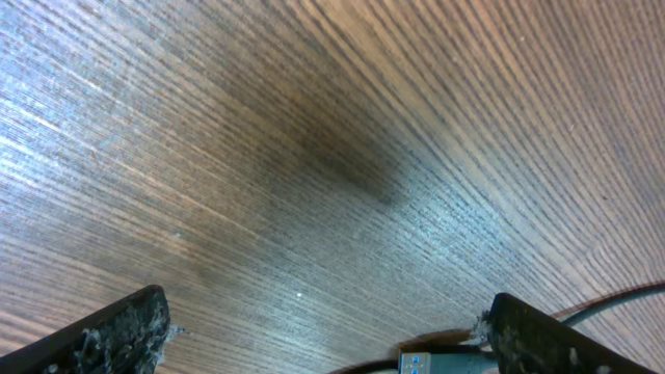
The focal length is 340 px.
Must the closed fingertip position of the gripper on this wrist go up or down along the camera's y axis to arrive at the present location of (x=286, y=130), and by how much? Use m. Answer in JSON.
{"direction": "up", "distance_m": 0.050}

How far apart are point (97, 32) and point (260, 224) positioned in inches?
2.51

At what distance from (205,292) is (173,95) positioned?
0.067 meters

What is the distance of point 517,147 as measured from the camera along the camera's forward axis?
114mm

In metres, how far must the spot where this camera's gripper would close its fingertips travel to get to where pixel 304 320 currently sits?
0.041

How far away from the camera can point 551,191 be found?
12.7 cm

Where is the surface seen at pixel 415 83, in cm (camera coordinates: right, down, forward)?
(2.3, -3.0, 9.6)

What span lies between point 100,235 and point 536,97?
0.139m

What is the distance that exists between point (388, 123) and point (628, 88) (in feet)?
0.280

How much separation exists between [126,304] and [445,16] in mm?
107

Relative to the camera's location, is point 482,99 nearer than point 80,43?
No

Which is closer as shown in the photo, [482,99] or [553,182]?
[482,99]

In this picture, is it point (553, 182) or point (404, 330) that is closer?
point (553, 182)

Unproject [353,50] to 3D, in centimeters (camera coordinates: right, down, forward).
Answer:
(0.5, -3.6, 8.8)

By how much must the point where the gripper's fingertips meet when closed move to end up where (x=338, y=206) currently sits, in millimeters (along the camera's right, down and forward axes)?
(3, -28, 14)

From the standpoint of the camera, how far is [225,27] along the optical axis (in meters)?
0.079

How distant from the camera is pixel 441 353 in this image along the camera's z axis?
15.8 centimetres

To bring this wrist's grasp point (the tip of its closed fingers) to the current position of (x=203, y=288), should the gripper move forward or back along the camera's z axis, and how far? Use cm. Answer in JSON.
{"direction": "forward", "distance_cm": 1.8}

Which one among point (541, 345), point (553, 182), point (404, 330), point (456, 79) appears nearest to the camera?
point (541, 345)

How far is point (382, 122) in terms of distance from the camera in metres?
0.099

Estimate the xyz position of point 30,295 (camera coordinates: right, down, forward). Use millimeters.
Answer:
(-92, 33, 101)

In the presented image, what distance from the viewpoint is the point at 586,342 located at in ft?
0.215

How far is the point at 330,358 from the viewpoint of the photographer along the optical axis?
0.146 m

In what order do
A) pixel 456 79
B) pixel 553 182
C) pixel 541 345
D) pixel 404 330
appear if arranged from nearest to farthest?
pixel 541 345 < pixel 456 79 < pixel 553 182 < pixel 404 330

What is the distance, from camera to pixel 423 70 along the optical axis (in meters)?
0.094

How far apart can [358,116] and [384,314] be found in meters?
0.086

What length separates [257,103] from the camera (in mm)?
89
